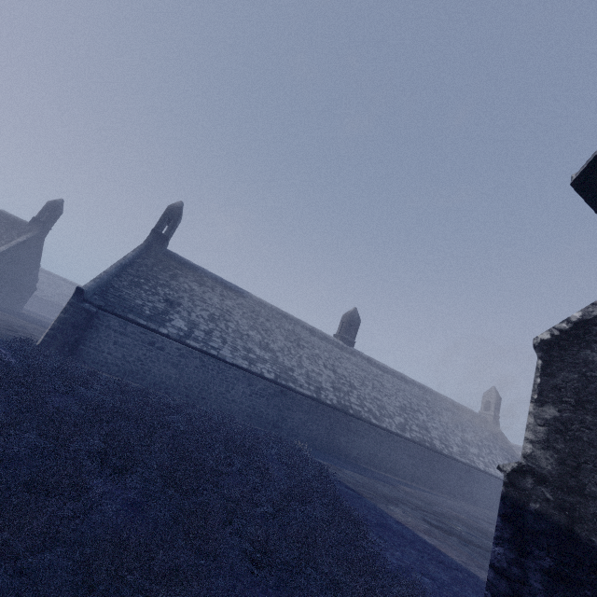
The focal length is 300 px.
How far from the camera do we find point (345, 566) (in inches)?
149

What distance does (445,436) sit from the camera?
87.4 feet

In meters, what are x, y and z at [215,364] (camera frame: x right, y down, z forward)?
(-4.86, 3.87, 17.56)

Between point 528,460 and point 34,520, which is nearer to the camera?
point 34,520

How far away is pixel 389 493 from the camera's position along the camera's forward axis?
13328 millimetres

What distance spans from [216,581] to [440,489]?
2705 centimetres

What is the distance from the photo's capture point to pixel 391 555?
5.97m

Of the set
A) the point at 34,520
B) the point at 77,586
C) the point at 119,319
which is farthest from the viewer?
the point at 119,319

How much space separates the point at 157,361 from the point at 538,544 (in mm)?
16526

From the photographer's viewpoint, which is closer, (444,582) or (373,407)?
(444,582)

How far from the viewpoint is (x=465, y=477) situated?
82.2 ft

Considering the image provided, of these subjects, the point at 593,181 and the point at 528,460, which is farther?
the point at 593,181

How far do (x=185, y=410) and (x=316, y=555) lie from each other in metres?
8.60

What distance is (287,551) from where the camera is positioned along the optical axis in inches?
152

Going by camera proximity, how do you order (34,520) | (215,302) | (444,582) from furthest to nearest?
1. (215,302)
2. (444,582)
3. (34,520)

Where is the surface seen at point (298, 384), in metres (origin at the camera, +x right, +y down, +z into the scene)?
(0.03, 5.77, 19.95)

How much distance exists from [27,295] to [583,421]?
48.9m

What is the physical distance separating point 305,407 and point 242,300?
971 cm

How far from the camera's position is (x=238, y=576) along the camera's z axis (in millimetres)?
3090

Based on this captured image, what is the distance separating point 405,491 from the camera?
1641 cm

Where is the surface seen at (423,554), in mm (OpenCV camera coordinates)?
(2849, 5857, 6828)

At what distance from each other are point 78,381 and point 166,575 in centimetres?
779

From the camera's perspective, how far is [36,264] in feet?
115
